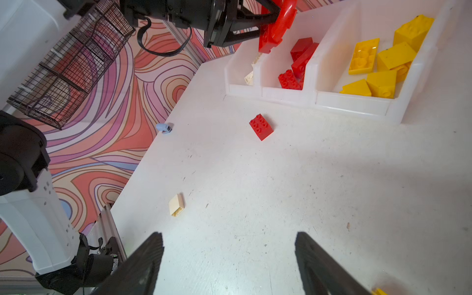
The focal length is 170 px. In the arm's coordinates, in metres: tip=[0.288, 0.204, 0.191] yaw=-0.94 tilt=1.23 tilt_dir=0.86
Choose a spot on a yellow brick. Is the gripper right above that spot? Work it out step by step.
Yellow brick: pixel (362, 59)
Going straight down, the gripper lands at: (304, 271)
Gap right in the picture ≈ 0.179 m
Gap up in the picture ≈ 0.262 m
Picture right, in the arm's axes = (cos(yaw), sin(yaw)) = (cos(-0.94), sin(-0.94)) = (0.590, -0.808)
Picture up, in the arm's axes = (-sin(yaw), cos(yaw)) = (0.808, 0.590)
Move = gap right * picture right + gap up * picture up = 0.179 * (0.590, -0.808) + 0.262 * (0.808, 0.590) = (0.317, 0.010) m
New position = tip + move = (0.288, 0.204) + (0.317, 0.010) = (0.605, 0.214) m
Distance to move = sqrt(0.317^2 + 0.010^2) = 0.317 m
Lined up (within 0.02 m)? 0.317 >= 0.02, so no
